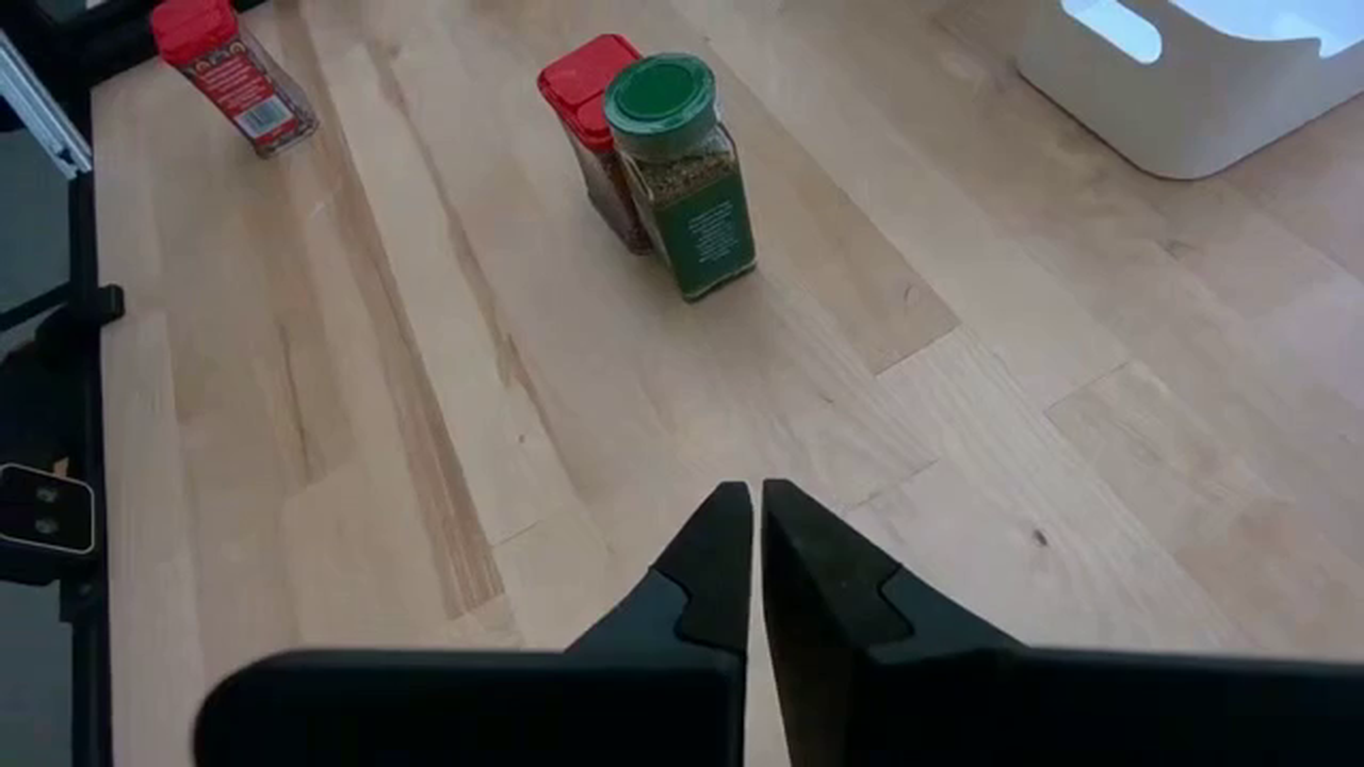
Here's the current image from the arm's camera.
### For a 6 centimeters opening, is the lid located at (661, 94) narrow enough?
yep

